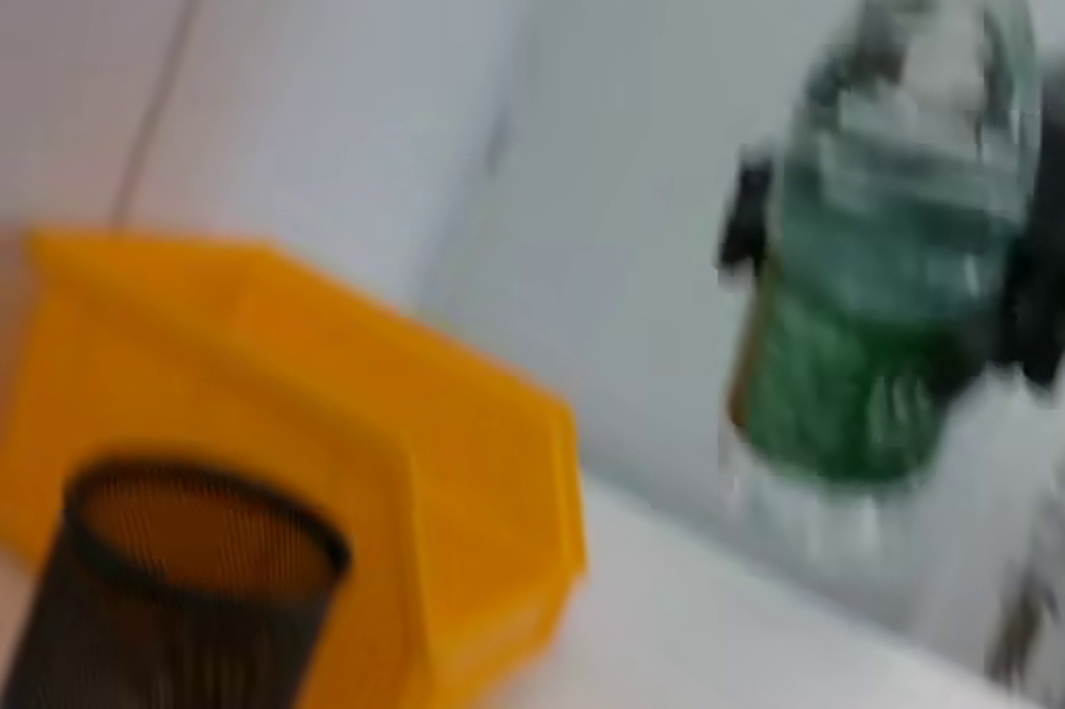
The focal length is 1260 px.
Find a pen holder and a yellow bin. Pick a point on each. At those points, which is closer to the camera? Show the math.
Pen holder: at (173, 585), depth ~ 32.0 cm
Yellow bin: at (300, 398), depth ~ 44.9 cm
Depths: 32.0 < 44.9
Answer: pen holder
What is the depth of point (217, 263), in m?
0.59
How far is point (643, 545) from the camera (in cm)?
79.7
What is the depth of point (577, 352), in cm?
92.1
